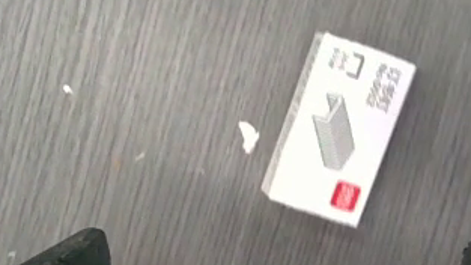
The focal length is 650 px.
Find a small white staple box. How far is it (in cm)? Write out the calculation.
Pixel: (354, 80)
Edge pixels: (307, 212), (367, 46)
Size in the image = √((367 - 307)² + (212 - 46)²) = 177 px
Actual size ≈ 5.4 cm
Distance = focal length × actual size / size in the image = 650 × 5.4 / 177 = 19.8 cm
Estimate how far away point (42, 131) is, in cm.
22.1
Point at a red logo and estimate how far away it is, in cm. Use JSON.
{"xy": [345, 194], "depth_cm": 20.4}
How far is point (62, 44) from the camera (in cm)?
21.8
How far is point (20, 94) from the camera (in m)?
0.220
